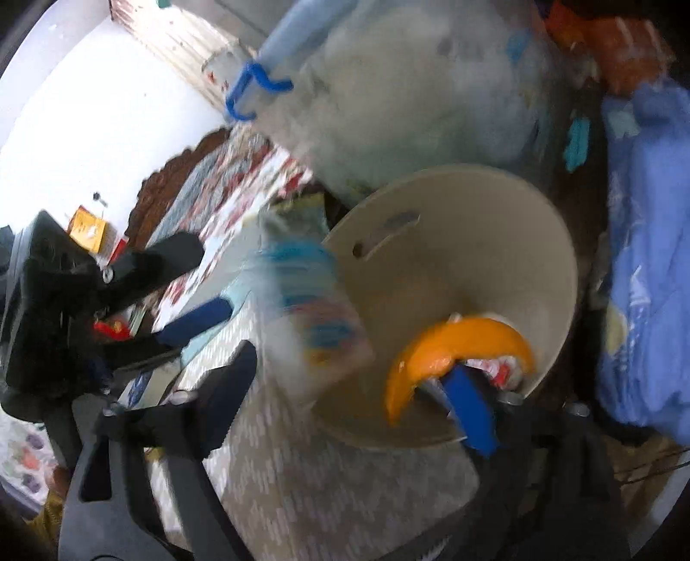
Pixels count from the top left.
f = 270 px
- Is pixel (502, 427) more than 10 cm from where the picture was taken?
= No
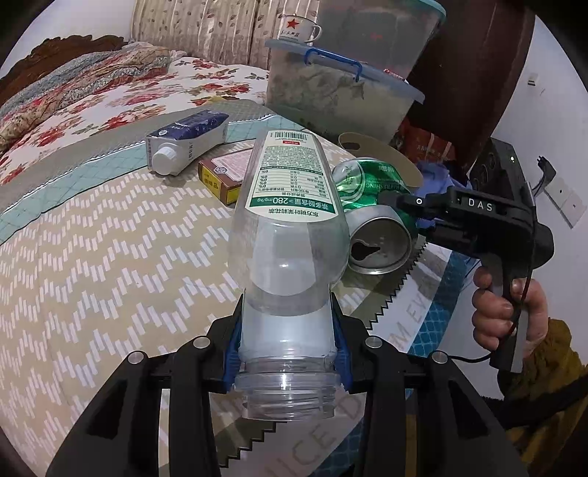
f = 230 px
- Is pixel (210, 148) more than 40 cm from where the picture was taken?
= No
